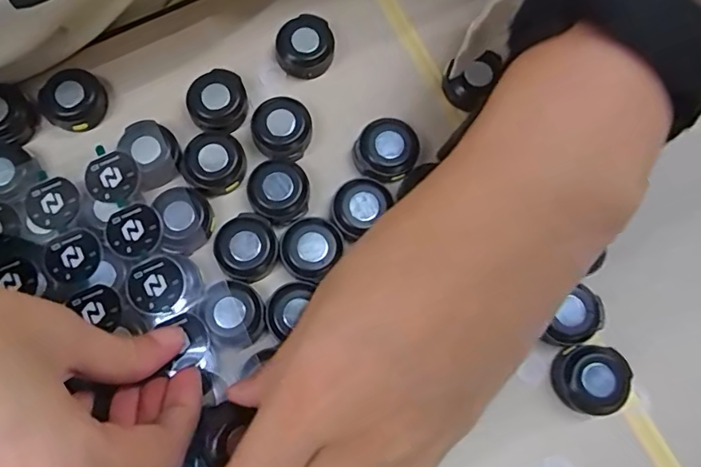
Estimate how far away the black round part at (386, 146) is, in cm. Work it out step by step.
Edge pixels: (352, 151), (420, 151)
True size ≈ 3.3 cm
Size in the image = 420 - 352 = 68 px
Focal length ≈ 510 px
Depth = focal length * true size / size in the image = 510 * 3.3 / 68 = 24.8 cm
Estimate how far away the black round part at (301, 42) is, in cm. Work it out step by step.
Edge pixels: (305, 13), (305, 79)
True size ≈ 3.3 cm
Size in the image = 79 - 13 = 66 px
Depth = focal length * true size / size in the image = 510 * 3.3 / 66 = 25.5 cm
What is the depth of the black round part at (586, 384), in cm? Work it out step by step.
Edge pixels: (550, 378), (632, 378)
True size ≈ 3.6 cm
Size in the image = 632 - 550 = 82 px
Depth = focal length * true size / size in the image = 510 * 3.6 / 82 = 22.4 cm
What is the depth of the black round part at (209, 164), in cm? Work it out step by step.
Edge pixels: (180, 164), (246, 164)
True size ≈ 3.2 cm
Size in the image = 246 - 180 = 66 px
Depth = focal length * true size / size in the image = 510 * 3.2 / 66 = 24.7 cm
